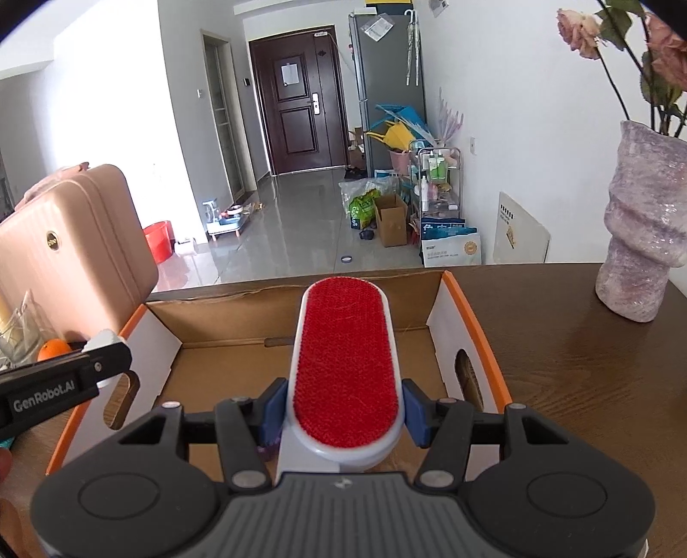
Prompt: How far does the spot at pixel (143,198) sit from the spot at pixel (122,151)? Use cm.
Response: 49.1 cm

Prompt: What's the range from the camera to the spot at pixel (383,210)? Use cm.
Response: 198.8 cm

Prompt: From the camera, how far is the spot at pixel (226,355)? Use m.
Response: 0.332 m

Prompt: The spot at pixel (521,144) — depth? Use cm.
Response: 91.5 cm

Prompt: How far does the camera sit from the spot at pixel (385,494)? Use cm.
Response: 5.2 cm

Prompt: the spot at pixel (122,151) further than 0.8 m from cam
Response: yes

